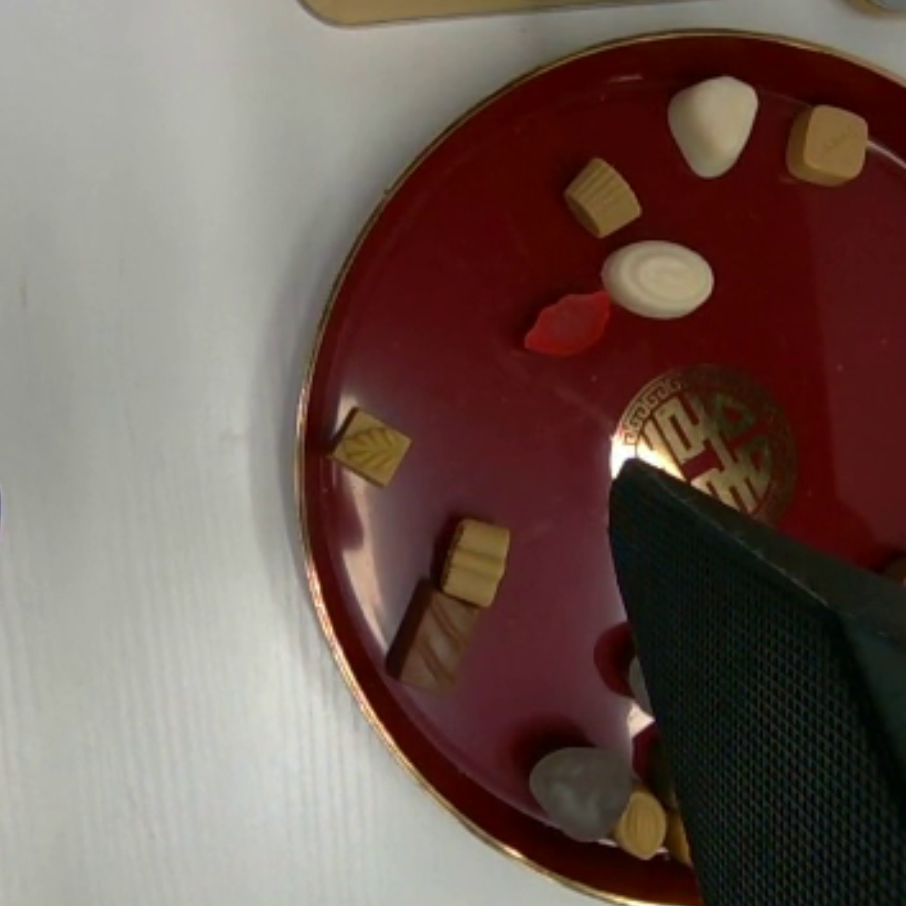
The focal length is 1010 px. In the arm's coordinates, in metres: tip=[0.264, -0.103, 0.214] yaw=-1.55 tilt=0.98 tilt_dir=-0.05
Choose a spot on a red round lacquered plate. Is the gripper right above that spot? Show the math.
Red round lacquered plate: at (894, 382)
Spot straight below the gripper: (248, 480)
Gap right in the image ~ 0.240 m
Gap up in the image ~ 0.035 m
Image right, in the arm's axes = (cos(yaw), sin(yaw)) = (cos(-1.55), sin(-1.55)) = (0.021, -1.000)
Image up, in the arm's axes = (-sin(yaw), cos(yaw)) = (1.000, 0.021)
Move = gap right * image right + gap up * image up = 0.240 * (0.021, -1.000) + 0.035 * (1.000, 0.021) = (0.040, -0.239) m
Target = tip + move = (0.264, -0.103) + (0.040, -0.239) = (0.304, -0.342) m
Length of the move = sqrt(0.040**2 + (-0.239)**2) = 0.242 m
Lined up (within 0.02 m)? 0.242 >= 0.02, so no
